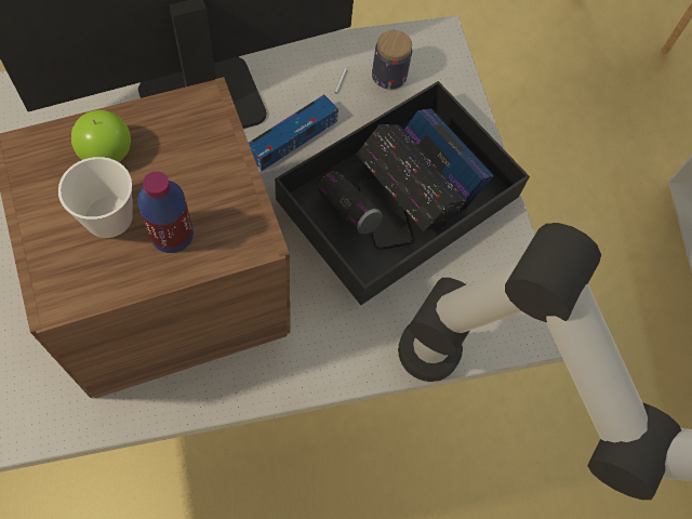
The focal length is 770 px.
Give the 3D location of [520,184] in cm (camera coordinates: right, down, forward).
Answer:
(31.7, -13.6, 139.1)

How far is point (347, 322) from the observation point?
1.328 m

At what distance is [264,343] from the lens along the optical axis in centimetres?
130.1

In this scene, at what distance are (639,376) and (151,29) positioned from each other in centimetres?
166.8

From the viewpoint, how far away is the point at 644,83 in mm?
2680

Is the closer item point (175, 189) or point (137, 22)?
point (175, 189)

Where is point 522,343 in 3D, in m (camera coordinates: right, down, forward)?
(0.307, 0.146, 1.332)

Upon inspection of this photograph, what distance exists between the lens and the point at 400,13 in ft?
9.005

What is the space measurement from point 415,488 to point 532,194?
1006 mm

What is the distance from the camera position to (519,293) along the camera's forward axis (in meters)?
0.889

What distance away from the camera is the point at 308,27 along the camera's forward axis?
142.0cm

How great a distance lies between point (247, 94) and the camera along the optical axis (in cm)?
150.6

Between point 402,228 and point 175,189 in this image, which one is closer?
point 175,189

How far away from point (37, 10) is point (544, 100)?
1867 millimetres

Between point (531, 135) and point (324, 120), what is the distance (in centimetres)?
128.3

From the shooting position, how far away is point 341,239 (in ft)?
4.567
